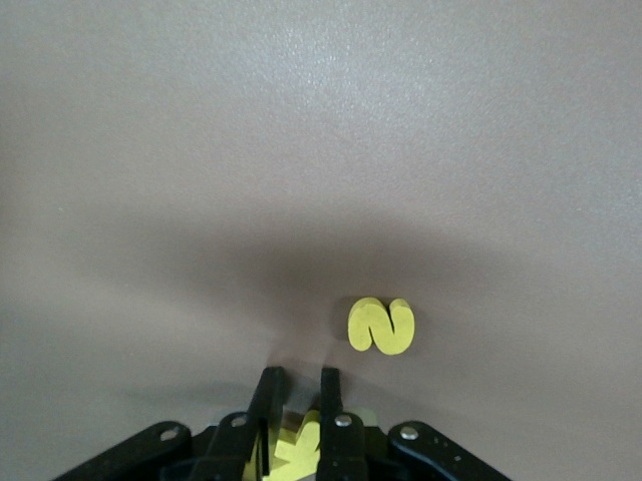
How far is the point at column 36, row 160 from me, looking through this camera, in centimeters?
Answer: 14.1
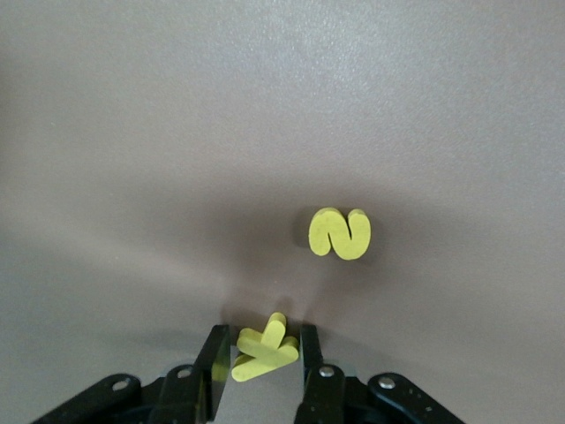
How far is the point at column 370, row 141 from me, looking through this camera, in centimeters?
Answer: 13.5
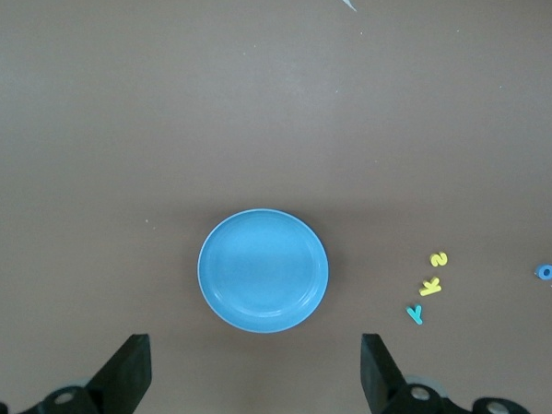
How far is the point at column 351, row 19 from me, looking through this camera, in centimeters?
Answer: 49.3
